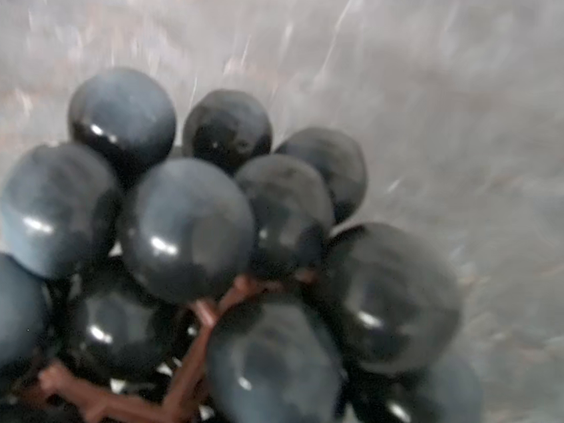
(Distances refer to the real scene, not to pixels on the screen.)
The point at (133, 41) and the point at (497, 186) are 14.4 cm apart.
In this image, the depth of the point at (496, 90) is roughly 17.9 cm.
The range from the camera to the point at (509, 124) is 17.6 cm.
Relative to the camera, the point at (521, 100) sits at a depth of 17.8 cm.
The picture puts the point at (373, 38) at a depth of 18.3 cm.
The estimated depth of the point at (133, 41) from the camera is 18.2 cm.
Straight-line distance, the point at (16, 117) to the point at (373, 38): 14.8 cm.
